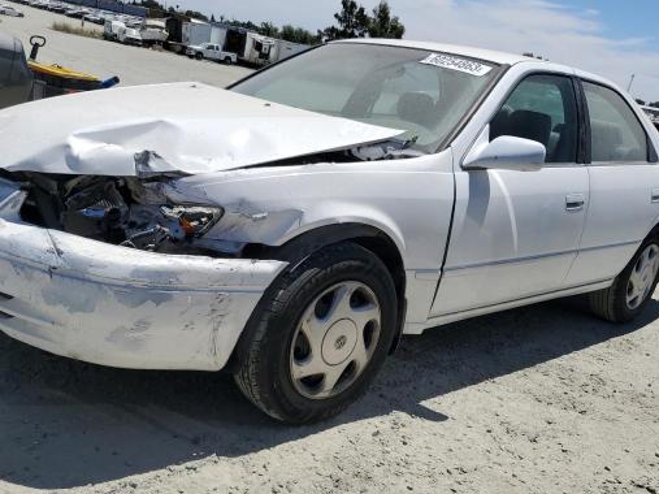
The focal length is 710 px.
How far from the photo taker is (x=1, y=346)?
3085 millimetres

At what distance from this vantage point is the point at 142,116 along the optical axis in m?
2.83

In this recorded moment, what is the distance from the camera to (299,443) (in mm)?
2808

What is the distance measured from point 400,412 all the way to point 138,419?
1157 mm

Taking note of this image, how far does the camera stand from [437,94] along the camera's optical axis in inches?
142

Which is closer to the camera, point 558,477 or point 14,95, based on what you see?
point 558,477

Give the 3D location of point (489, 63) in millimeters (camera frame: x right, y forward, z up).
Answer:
(842, 3782, 969)

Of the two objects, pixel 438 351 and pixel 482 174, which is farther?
pixel 438 351

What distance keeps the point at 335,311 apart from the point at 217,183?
28.0 inches

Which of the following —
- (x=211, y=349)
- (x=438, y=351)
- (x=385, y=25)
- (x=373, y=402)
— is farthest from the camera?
(x=385, y=25)

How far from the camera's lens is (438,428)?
3.16 metres

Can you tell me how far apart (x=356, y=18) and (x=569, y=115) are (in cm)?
5986

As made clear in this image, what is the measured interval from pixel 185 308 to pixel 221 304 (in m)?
0.13

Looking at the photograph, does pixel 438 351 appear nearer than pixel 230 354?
No

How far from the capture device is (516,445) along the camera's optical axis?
3156mm

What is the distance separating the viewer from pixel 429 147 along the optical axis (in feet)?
10.7

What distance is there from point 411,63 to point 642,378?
2278mm

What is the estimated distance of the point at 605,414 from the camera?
143 inches

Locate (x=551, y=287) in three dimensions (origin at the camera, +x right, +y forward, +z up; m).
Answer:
(1.25, 4.05, -0.23)

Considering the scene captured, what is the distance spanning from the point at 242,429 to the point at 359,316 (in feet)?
2.13

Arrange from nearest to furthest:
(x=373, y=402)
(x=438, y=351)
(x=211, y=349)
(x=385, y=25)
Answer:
(x=211, y=349)
(x=373, y=402)
(x=438, y=351)
(x=385, y=25)

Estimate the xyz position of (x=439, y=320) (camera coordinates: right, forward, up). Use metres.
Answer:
(0.53, 3.43, -0.35)

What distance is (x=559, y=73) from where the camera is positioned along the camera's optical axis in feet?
13.5
